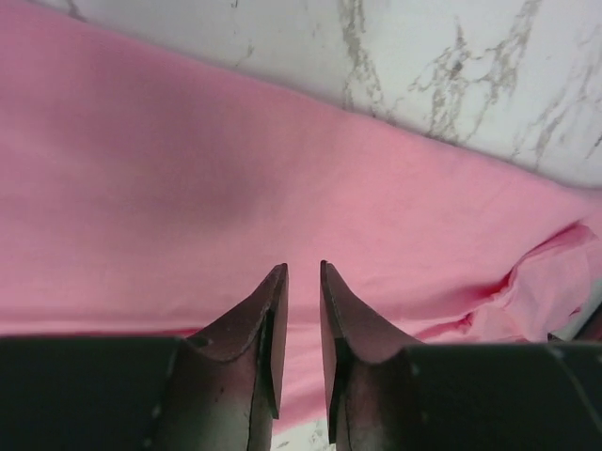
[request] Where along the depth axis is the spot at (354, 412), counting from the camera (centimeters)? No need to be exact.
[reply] About 7 centimeters from the camera.
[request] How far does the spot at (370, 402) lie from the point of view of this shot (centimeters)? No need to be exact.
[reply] About 5 centimeters.
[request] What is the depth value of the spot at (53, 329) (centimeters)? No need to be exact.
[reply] Depth: 15 centimeters.
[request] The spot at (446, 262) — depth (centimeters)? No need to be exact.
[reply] Roughly 27 centimeters.
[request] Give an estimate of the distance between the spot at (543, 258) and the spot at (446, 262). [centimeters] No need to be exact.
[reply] approx 13 centimeters
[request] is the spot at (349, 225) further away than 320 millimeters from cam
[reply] No
